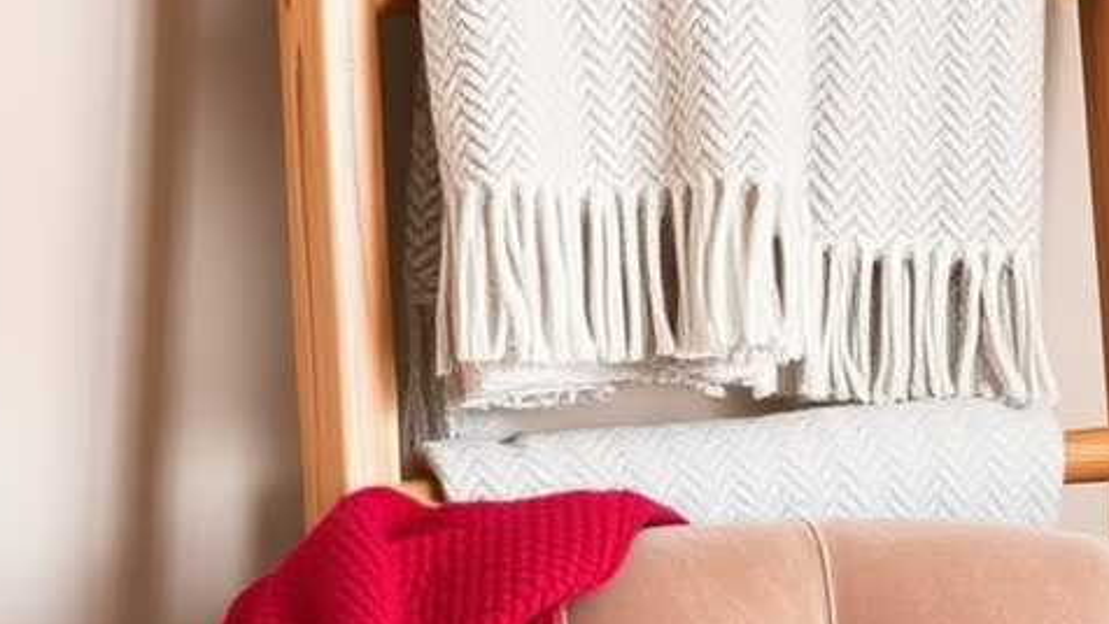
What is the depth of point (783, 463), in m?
2.074
